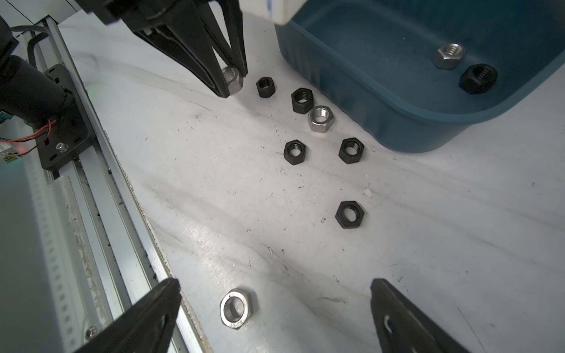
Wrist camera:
Input: Is the black nut near column 479, row 77 in the direction the gripper goes when it moves left in the camera image? Format: JSON
Output: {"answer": "no"}
Input: Suppose another picture is butted against this photo's left edge. Is the shiny silver nut near column 450, row 53 nearer that shared border than the opposite edge? Format: JSON
Output: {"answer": "no"}
